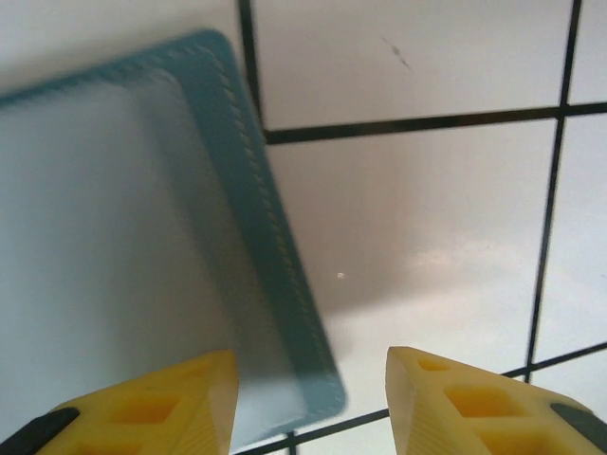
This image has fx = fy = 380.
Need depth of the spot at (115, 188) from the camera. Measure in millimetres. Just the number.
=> 89
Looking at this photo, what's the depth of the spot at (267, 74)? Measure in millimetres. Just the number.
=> 92
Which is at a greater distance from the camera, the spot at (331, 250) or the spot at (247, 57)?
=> spot at (331, 250)
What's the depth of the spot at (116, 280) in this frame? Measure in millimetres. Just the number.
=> 95
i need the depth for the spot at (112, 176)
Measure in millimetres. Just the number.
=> 88
